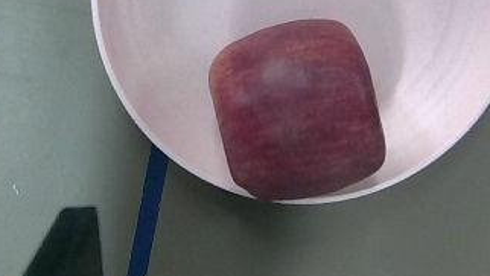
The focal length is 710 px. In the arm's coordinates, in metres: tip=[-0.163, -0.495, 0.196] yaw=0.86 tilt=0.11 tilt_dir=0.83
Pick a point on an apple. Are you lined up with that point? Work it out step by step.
Apple: pixel (294, 96)
Where the gripper would land: (260, 82)
Error right in the picture ≈ 0.012 m
Error up in the picture ≈ -0.005 m
Picture right, in the arm's axes = (cos(yaw), sin(yaw)) = (cos(0.86), sin(0.86)) = (0.652, 0.758)
Picture up, in the arm's axes = (-sin(yaw), cos(yaw)) = (-0.758, 0.652)
Move = error right * picture right + error up * picture up = 0.012 * (0.652, 0.758) + (-0.005) * (-0.758, 0.652) = (0.012, 0.006) m
New position = tip + move = (-0.163, -0.495) + (0.012, 0.006) = (-0.151, -0.489) m
Distance to move = sqrt(0.012^2 + 0.006^2) = 0.013 m
Lined up (within 0.02 m)? 0.013 < 0.02, so yes
